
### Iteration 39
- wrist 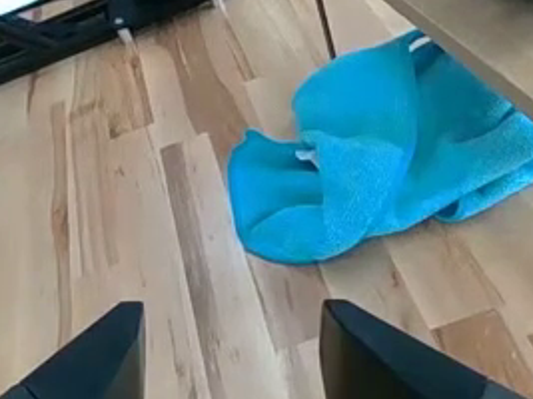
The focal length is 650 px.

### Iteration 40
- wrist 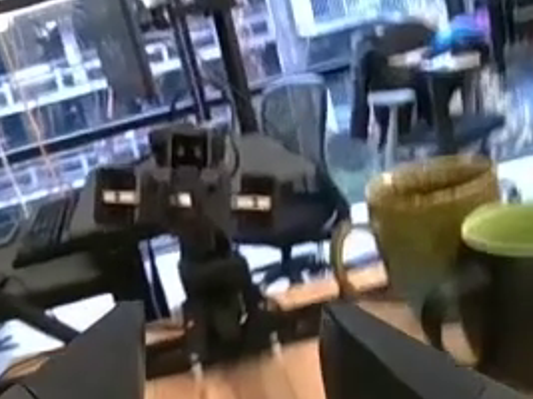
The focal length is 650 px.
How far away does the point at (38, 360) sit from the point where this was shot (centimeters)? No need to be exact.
96
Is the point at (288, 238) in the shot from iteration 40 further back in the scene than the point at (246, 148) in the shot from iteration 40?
Yes.
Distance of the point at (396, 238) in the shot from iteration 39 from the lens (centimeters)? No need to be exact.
43
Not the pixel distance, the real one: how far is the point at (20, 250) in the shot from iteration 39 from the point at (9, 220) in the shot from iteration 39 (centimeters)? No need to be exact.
5
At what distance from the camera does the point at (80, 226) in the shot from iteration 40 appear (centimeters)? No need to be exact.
121
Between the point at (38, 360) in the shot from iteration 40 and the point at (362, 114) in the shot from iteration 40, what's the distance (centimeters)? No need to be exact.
292
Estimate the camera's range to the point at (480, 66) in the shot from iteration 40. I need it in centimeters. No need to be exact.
246
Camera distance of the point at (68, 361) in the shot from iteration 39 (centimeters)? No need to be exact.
8
